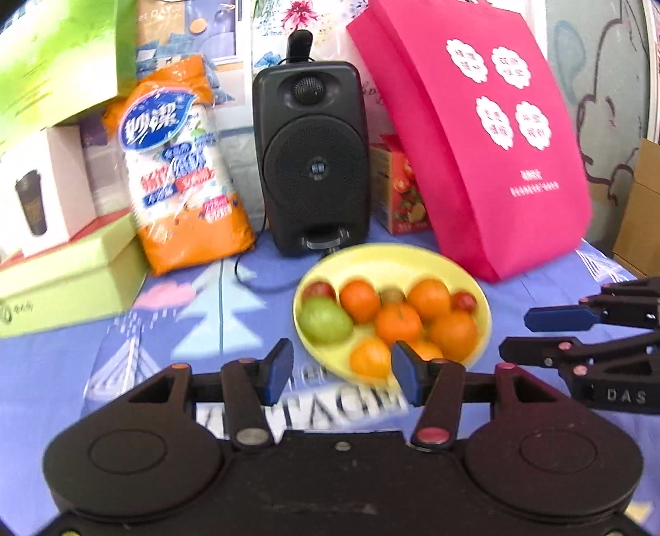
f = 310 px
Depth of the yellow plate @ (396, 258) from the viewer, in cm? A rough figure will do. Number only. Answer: 34
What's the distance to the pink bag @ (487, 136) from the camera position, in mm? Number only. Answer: 304
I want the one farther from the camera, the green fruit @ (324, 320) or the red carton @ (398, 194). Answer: red carton
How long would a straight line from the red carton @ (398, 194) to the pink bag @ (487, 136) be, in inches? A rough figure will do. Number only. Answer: 5
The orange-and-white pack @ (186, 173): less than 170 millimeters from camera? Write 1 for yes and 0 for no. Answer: 0
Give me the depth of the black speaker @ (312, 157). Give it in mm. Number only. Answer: 315
